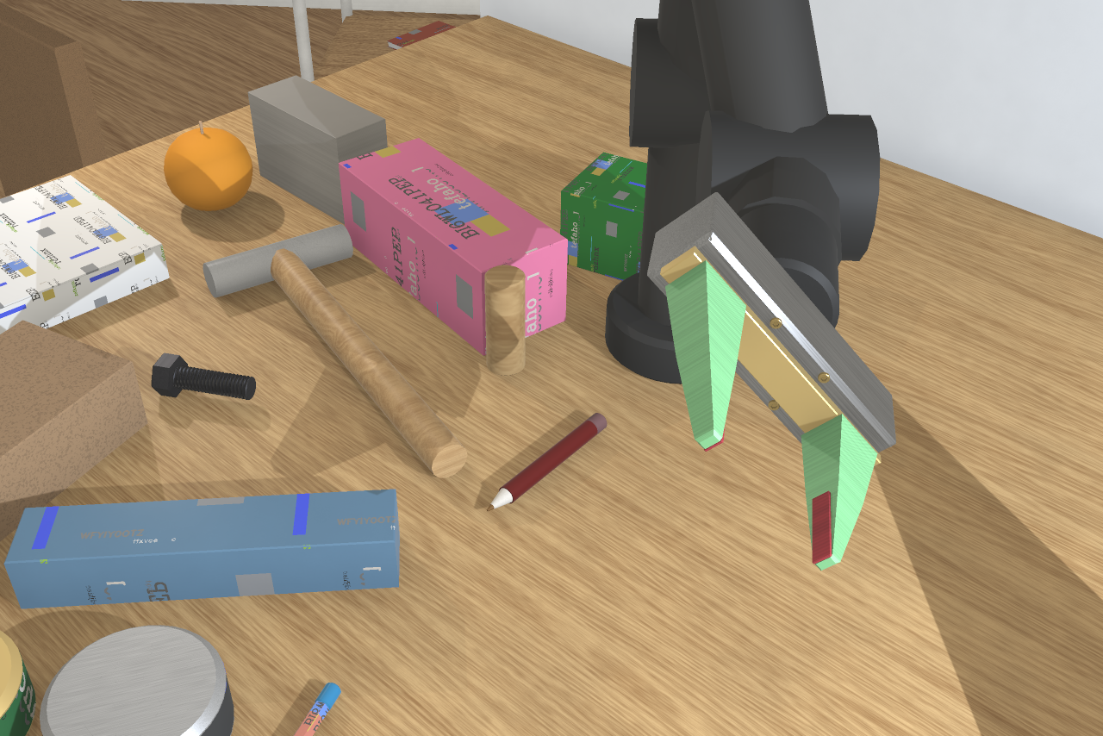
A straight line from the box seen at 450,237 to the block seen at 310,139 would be 7.9 inches long.
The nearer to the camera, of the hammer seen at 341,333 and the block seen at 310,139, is the hammer.
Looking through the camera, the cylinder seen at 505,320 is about 31.0 inches away.
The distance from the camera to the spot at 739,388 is 31.8 inches.
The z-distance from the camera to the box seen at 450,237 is 32.5 inches.
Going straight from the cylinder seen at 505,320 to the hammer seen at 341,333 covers 4.6 inches.
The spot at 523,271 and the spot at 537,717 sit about 12.9 inches from each other.
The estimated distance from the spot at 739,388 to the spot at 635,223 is 6.1 inches.
